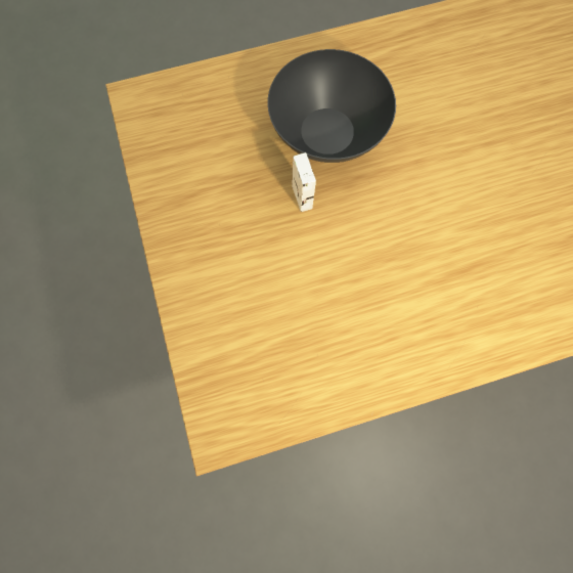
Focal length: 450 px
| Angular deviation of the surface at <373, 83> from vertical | 28 degrees |
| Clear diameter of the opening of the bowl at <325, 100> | 25 centimeters |
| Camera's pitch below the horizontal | 75 degrees |
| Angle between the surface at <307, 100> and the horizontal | 44 degrees |
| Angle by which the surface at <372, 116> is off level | 49 degrees |
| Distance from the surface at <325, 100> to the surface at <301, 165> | 25 centimeters |
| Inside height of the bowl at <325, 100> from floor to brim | 9 centimeters |
